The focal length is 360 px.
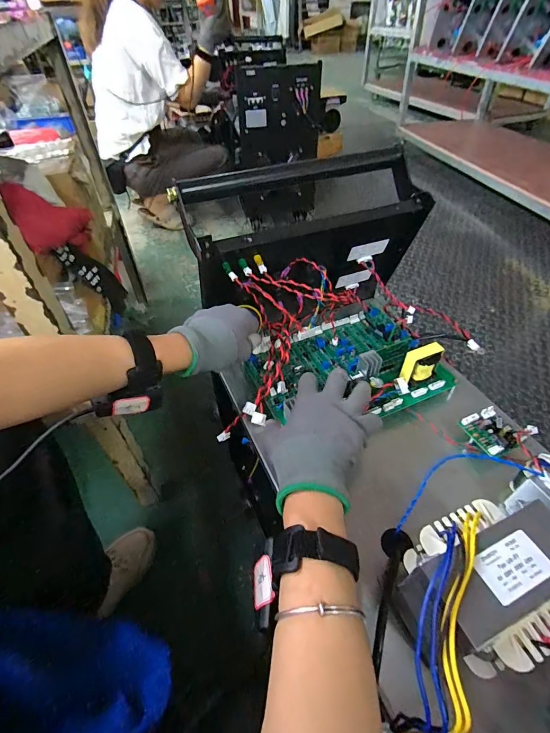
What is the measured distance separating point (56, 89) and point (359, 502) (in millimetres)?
2510

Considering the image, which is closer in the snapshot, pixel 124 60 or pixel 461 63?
pixel 124 60

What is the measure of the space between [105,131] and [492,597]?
5.769ft

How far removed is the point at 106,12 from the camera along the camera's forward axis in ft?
3.901

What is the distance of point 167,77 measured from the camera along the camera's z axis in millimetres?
1299

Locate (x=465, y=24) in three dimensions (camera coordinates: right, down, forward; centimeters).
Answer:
(91.3, -164.2, 173.9)

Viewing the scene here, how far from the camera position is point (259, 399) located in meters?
0.448

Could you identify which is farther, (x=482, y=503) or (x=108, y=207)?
(x=108, y=207)

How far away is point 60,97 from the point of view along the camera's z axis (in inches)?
75.00

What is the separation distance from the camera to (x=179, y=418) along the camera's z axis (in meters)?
0.861

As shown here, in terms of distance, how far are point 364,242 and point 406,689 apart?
458mm

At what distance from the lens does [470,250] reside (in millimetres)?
1515

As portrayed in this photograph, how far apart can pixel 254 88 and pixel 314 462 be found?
1414 mm

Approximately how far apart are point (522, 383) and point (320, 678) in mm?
1089

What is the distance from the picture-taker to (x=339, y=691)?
0.692ft

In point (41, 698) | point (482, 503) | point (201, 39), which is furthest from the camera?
point (201, 39)

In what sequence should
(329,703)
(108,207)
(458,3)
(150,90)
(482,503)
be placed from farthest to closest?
(458,3) > (150,90) > (108,207) > (482,503) > (329,703)

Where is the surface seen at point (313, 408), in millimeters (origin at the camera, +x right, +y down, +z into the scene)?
(41, 44, 378)

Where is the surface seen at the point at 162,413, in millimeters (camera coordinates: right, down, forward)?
(-267, 111, 860)

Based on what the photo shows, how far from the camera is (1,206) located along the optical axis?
1.174 feet

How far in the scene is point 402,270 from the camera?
1.428m

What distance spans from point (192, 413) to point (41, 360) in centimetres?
58.9
